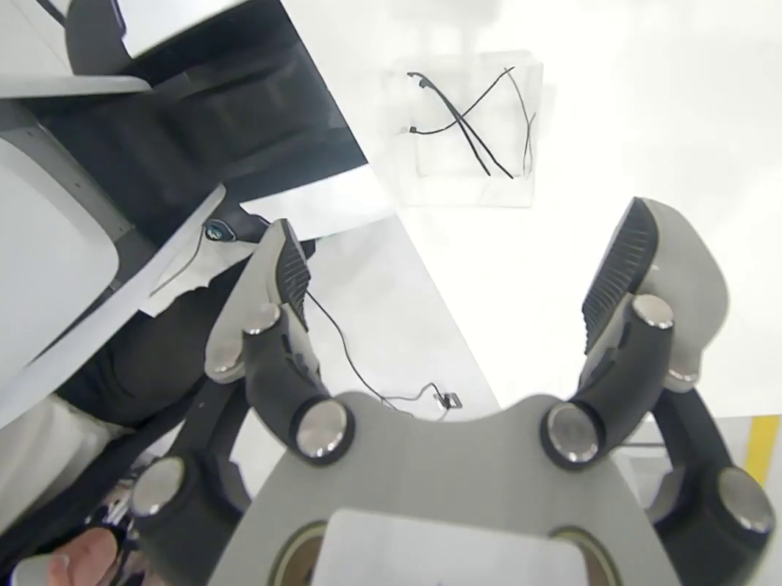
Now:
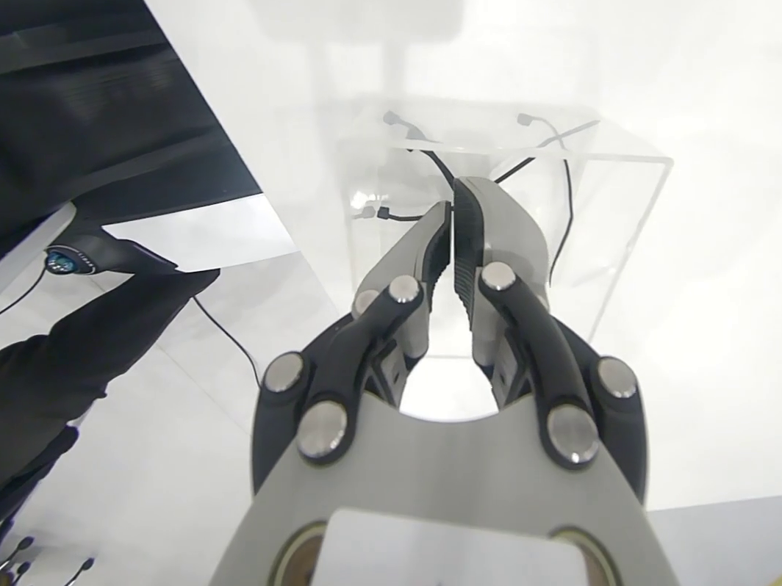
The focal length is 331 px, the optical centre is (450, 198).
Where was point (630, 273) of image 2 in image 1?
[583, 167]
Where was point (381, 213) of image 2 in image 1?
[411, 130]
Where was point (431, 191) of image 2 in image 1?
[440, 113]
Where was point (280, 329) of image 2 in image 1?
[362, 305]
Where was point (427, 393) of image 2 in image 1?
[457, 277]
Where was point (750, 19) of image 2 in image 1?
out of view
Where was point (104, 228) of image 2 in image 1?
[241, 205]
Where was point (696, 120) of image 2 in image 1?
[595, 49]
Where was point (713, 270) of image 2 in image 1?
[645, 161]
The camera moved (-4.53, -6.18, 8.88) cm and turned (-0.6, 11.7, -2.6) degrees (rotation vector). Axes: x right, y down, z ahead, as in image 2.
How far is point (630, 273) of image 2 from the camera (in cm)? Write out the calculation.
In image 1: (583, 167)
Lens distortion: small
Without the rotation = (583, 167) rotated by (0.6, -11.7, 2.6) degrees = (511, 170)
Parallax in x = 511 - 630 = -119 px
Pixels from centre = 511 - 450 = 61 px
Depth = (focal length * move right - pixels from centre * move ahead) / parallax = (331 * (-4.53) - 61 * 8.88) / (-119) = (-1499.43 - 541.68) / (-119) = -2041.11 / (-119) = 17.2 cm
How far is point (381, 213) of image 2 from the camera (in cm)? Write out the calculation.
In image 1: (411, 130)
Lens distortion: small
Without the rotation = (411, 130) rotated by (0.6, -11.7, 2.6) degrees = (343, 120)
Parallax in y = 120 - 213 = -93 px
Pixels from centre = 120 - 198 = -78 px
Depth = (focal length * move down - pixels from centre * move ahead) / parallax = (331 * (-6.18) - (-78) * 8.88) / (-93) = (-2045.58 - (-692.64)) / (-93) = -1352.94 / (-93) = 14.5 cm
